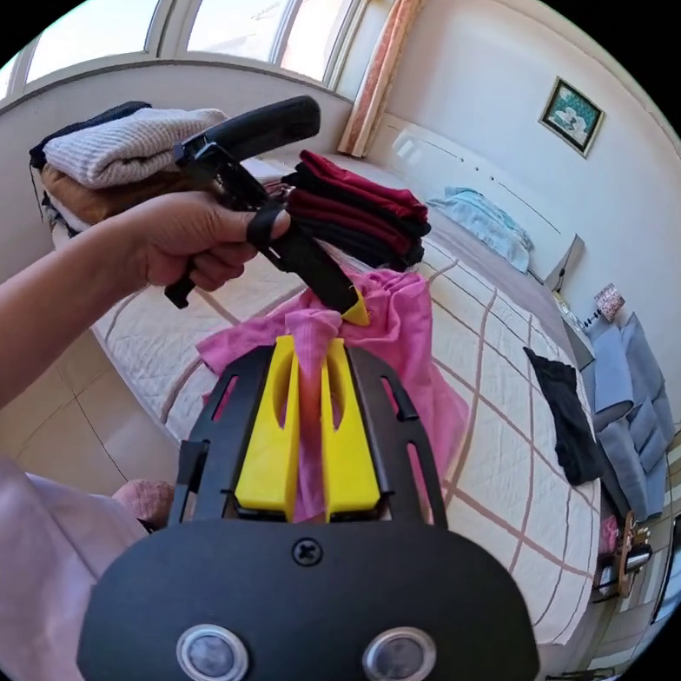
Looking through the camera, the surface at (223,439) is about 6.6 centimeters away.
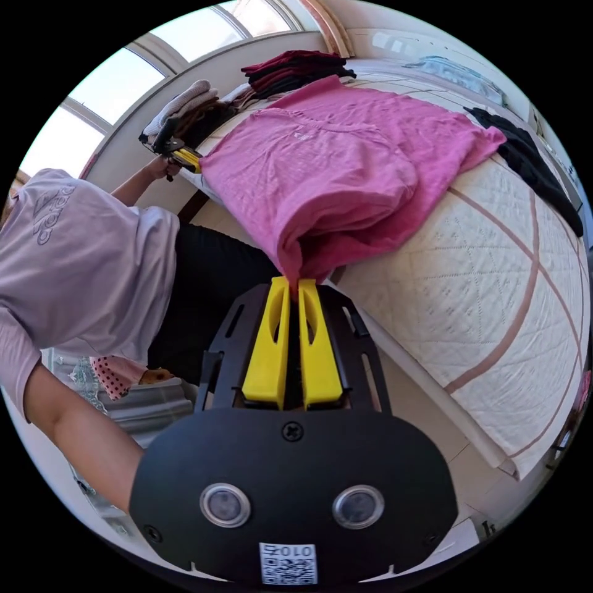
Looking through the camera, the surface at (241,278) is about 29.5 centimeters away.
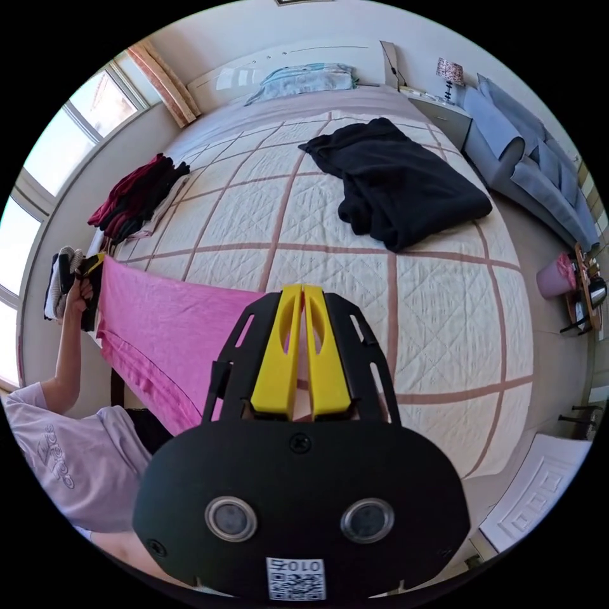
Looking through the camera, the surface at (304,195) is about 30.0 centimeters away.
